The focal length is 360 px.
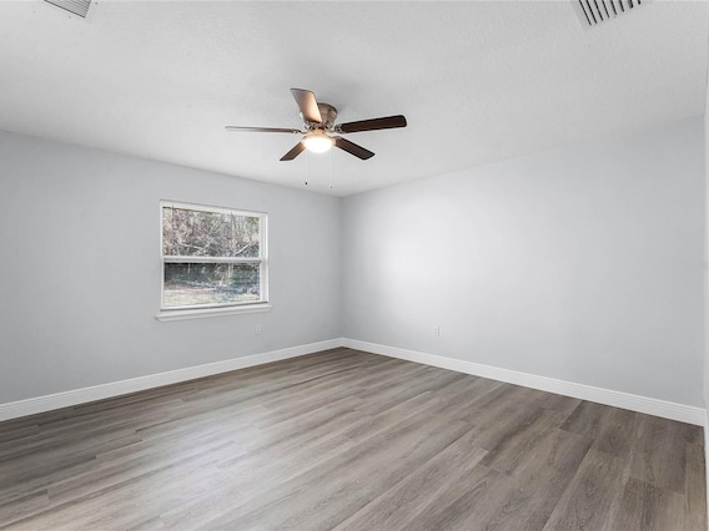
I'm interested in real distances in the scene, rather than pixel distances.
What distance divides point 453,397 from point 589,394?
4.22ft

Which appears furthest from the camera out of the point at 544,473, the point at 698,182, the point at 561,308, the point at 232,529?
the point at 561,308

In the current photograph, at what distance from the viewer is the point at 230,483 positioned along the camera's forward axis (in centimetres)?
219

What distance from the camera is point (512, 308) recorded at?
13.5ft

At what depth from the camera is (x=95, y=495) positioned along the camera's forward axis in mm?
2060

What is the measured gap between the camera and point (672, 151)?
3.16 m

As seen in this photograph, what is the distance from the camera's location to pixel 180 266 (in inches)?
169

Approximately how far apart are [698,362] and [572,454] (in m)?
1.51

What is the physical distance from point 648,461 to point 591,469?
1.47 feet

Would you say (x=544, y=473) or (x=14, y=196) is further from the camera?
(x=14, y=196)

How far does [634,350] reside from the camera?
3330 mm

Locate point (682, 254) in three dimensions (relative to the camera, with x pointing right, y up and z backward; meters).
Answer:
(2.75, 0.09, -3.11)

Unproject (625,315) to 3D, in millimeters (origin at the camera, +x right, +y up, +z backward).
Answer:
(2483, -463, -3374)

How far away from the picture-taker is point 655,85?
2497 millimetres

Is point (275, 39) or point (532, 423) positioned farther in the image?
point (532, 423)

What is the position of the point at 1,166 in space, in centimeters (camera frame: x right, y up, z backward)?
(-311, 87, -313)

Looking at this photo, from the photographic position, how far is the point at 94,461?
7.93 ft

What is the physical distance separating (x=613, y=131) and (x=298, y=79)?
2.85m

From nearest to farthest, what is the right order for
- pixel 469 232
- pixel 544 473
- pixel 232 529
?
pixel 232 529, pixel 544 473, pixel 469 232

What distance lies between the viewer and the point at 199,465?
238 cm

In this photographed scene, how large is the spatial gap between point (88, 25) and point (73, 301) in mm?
2663

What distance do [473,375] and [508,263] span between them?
4.58ft

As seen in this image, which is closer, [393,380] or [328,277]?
[393,380]
